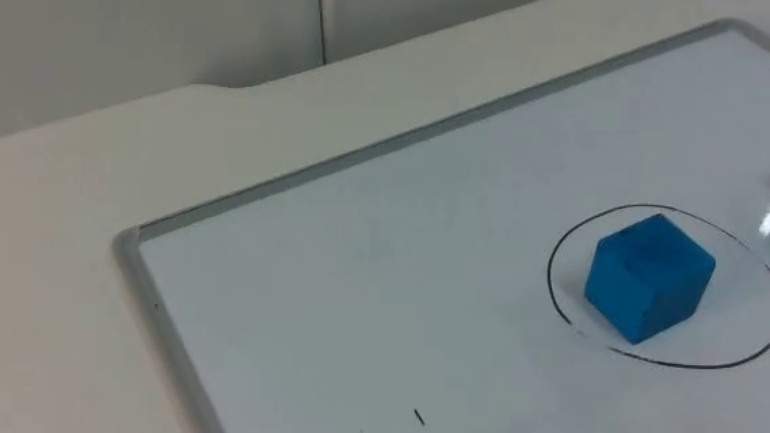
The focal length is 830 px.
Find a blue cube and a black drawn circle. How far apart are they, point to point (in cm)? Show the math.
Blue cube: pixel (651, 274), depth ≈ 48.6 cm
Black drawn circle: pixel (711, 224), depth ≈ 58.7 cm
Offset in the image plane ≈ 8.7 cm
Depth offset = 58.7 - 48.6 = 10.1 cm
Straight-line distance = √(offset in the image plane² + depth offset²) = √(8.7² + 10.1²) = 13.3 cm
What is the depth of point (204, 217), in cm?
61.8
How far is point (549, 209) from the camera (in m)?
0.606
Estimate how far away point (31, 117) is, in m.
0.703
